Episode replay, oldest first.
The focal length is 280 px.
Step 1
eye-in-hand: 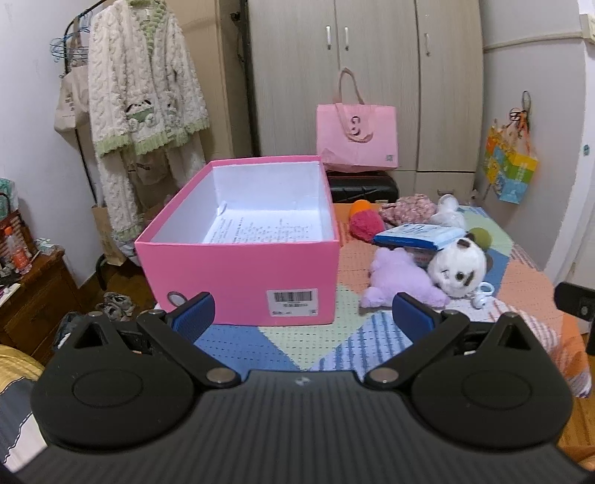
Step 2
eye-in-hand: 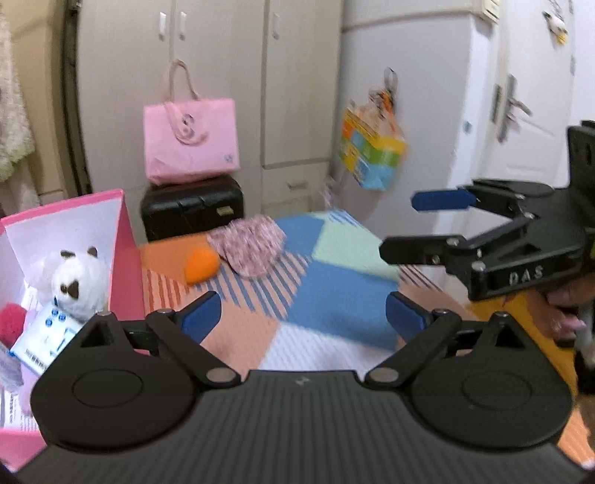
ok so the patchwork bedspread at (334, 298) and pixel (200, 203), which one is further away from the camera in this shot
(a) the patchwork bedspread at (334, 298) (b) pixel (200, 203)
b
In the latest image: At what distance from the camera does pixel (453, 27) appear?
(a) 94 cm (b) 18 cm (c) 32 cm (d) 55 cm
d
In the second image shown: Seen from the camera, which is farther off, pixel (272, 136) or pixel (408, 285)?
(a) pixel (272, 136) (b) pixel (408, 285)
a
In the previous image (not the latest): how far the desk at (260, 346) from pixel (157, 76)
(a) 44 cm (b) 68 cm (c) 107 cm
c
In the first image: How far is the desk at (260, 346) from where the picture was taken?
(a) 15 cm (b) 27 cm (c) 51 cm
b
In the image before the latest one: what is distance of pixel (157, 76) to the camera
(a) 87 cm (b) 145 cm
a
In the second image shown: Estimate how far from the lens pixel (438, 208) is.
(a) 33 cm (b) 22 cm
b
